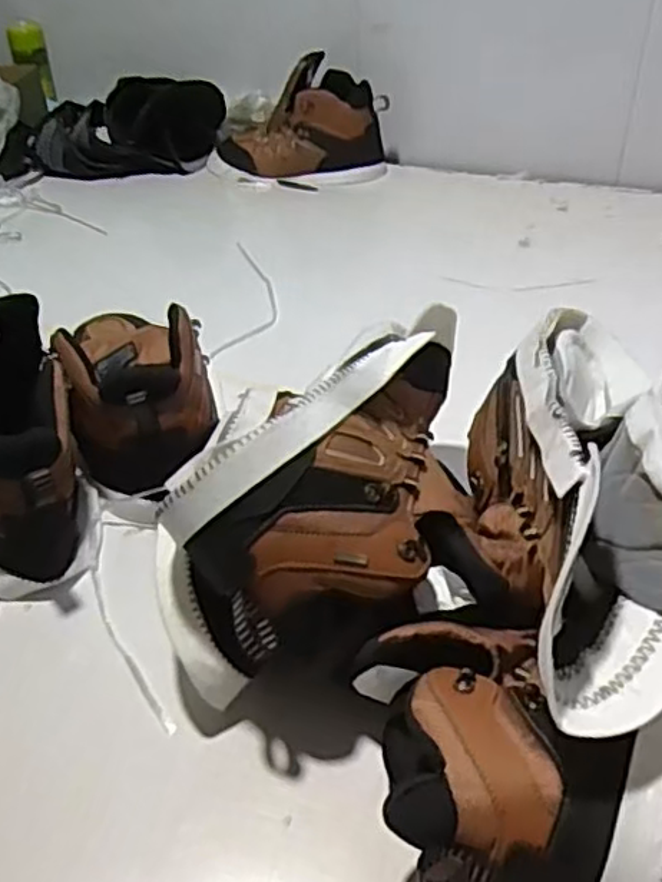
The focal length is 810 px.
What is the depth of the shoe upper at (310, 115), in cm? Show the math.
Edges: (216, 146), (384, 146)
Real span: about 25.8 cm
Span in pixels = 384 - 216 = 168 px
Depth = focal length * real span / span in pixels = 810 * 25.8 / 168 = 124.4 cm
